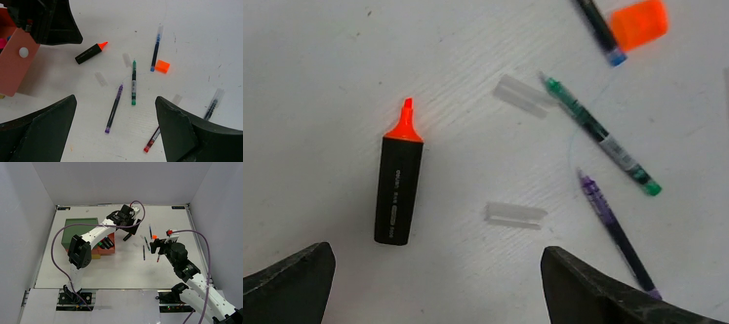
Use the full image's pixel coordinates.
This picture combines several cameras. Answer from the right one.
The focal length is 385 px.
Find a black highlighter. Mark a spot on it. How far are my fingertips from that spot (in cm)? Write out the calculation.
Where the fingertips would meet: at (435, 254), depth ≈ 14.9 cm
Black highlighter: at (397, 192), depth ≈ 26.0 cm
Ahead = object depth - fingertip depth = 26.0 - 14.9 = 11.1 cm
Right of the fingertips ≈ -3.0 cm
Down from the fingertips ≈ -2.9 cm
Total distance = sqrt(ahead^2 + right^2 + down^2) = sqrt(11.1^2 + (-3.0)^2 + (-2.9)^2) = 11.9 cm
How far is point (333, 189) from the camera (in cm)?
27.1
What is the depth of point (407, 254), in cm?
28.1
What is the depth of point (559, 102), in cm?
26.9
